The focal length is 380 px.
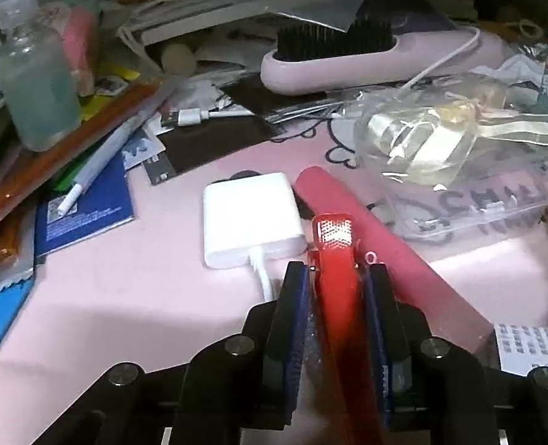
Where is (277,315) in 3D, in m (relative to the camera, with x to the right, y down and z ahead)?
(0.000, 0.024, 0.094)

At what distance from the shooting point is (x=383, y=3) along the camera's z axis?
0.280 meters

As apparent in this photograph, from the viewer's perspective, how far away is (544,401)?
5.5 centimetres

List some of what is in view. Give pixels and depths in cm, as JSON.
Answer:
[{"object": "pink flat bar", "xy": [373, 226], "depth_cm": 14.0}, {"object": "white adapter", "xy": [251, 217], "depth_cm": 15.6}, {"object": "red hair clip", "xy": [333, 235], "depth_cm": 13.1}]

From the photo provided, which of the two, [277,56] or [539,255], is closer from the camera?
[539,255]

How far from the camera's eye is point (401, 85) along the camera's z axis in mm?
240

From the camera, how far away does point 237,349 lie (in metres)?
0.082

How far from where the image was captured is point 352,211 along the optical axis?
14.9 centimetres

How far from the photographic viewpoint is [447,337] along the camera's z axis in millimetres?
105

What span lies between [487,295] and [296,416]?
0.270ft

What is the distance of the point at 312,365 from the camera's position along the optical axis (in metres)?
0.116

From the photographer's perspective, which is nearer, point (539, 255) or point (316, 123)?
point (539, 255)

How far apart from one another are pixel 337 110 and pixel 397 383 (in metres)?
0.186

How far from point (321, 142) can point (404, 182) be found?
85 mm

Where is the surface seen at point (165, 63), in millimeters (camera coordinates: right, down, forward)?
(-89, -121, 271)

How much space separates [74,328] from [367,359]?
113 mm

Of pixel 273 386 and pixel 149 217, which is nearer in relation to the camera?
pixel 273 386

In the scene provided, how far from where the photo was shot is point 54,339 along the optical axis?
0.132 meters
